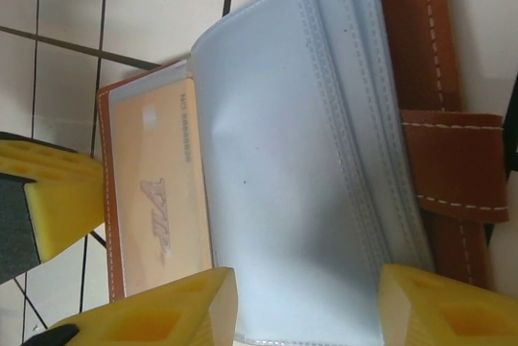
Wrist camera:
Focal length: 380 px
Q1. Estimate the sideways and vertical offset of the card holder at <431, 55> from the gripper's line of sight.
A1. 2.8 cm right and 5.2 cm up, roughly.

Q2. How far is the card holder at <431, 55> in front of your fingers, counting only the gripper's forward direction?
A2. 1.9 cm more.

